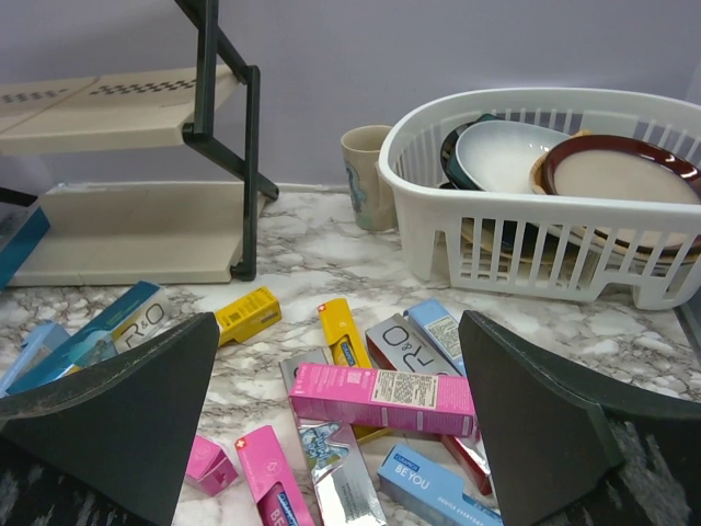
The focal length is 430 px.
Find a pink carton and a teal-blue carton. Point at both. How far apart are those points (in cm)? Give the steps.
Pink carton: pixel (368, 397), depth ≈ 36.8 cm
Teal-blue carton: pixel (429, 490), depth ≈ 33.8 cm
Offset across the image ≈ 8.1 cm
Depth offset = 36.8 - 33.8 = 3.0 cm
Total distance = √(offset across the image² + depth offset²) = √(8.1² + 3.0²) = 8.6 cm
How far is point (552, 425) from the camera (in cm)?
7.9
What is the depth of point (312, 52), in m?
0.675
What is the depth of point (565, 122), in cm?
65.1
